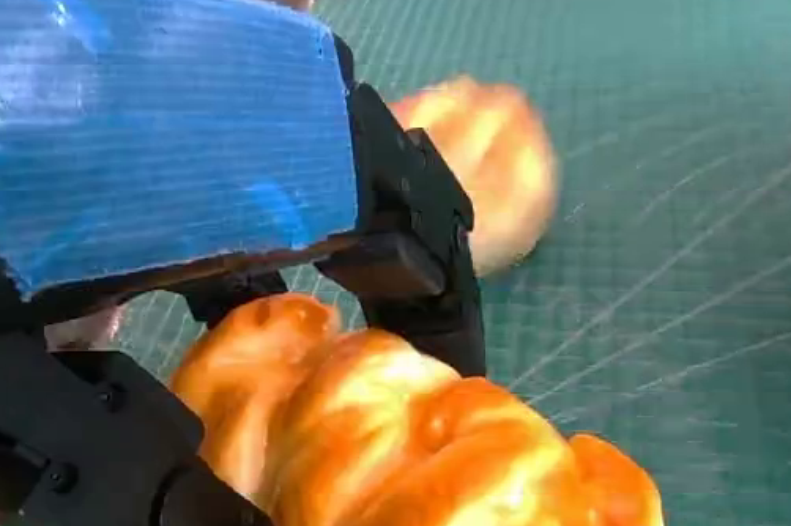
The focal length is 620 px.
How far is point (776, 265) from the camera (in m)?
0.21
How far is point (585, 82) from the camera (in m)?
0.30
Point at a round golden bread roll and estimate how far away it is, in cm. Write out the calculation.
Location: (482, 128)
Opposite edges: (449, 81), (535, 246)
Span in the image = √((535 − 449)² + (246 − 81)²) = 186 px
Physical span ≈ 7.0 cm
Depth = focal length × physical span / span in the image = 620 × 7.0 / 186 = 23.3 cm
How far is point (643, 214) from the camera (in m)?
0.24
